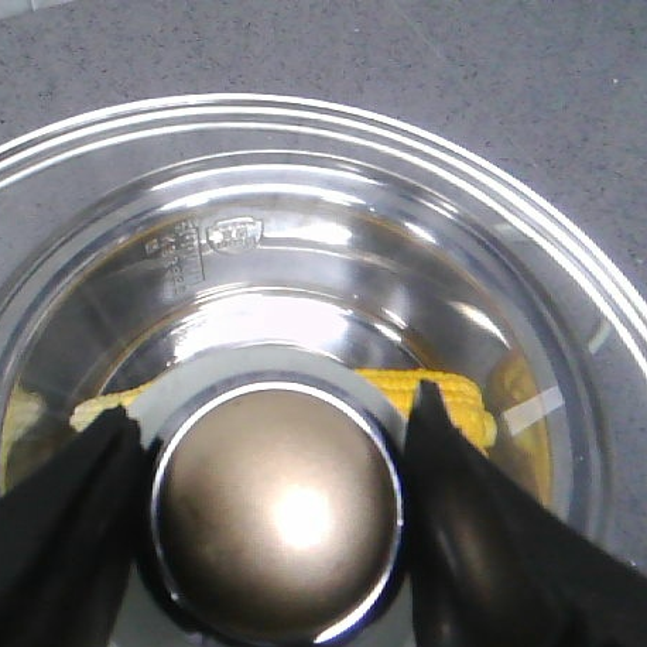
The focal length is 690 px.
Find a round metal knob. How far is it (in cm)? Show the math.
Position in the image: (279, 495)
Opposite edges: (276, 384), (276, 642)
Span in pixels = 642 - 384 = 258 px
Physical span ~ 3.7 cm
Depth = focal length * physical span / span in pixels = 690 * 3.7 / 258 = 9.9 cm
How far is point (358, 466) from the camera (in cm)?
10.8
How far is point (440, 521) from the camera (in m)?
0.099
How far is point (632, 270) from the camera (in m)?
0.449
